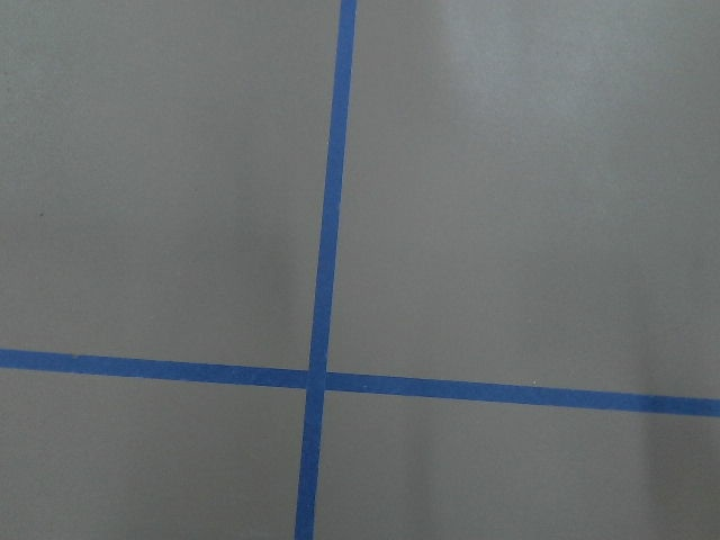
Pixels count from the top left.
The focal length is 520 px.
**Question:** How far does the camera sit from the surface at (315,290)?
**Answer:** roughly 300 mm

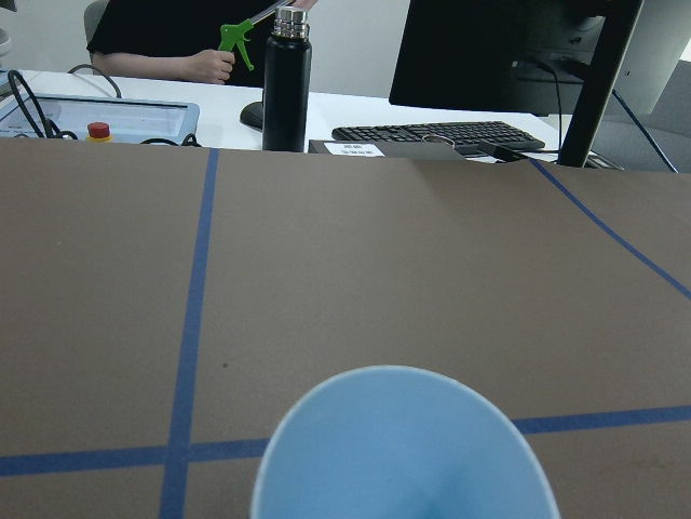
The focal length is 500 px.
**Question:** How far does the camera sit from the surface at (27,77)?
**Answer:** roughly 1024 mm

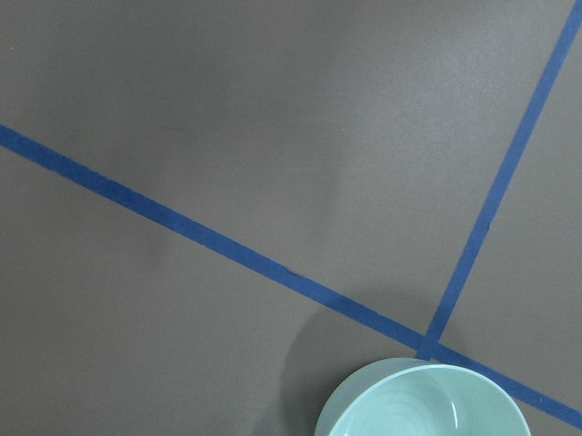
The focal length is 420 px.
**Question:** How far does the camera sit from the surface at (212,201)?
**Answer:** roughly 234 mm

